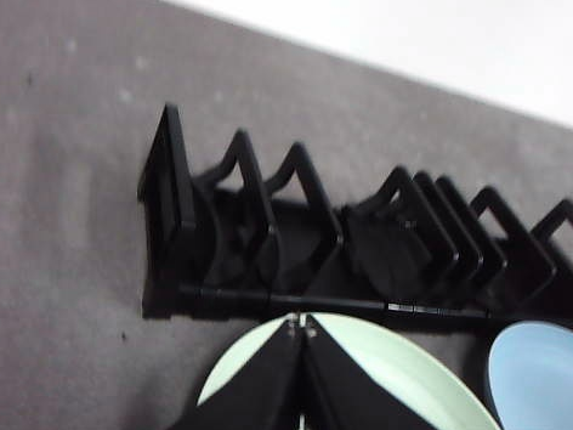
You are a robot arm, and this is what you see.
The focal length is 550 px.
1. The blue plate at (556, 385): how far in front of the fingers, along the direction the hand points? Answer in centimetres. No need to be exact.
25
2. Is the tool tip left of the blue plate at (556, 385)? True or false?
true
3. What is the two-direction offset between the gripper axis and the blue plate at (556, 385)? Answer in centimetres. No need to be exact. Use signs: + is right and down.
[20, 20]
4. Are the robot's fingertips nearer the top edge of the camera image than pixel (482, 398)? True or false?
true
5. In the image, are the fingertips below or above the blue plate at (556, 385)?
above
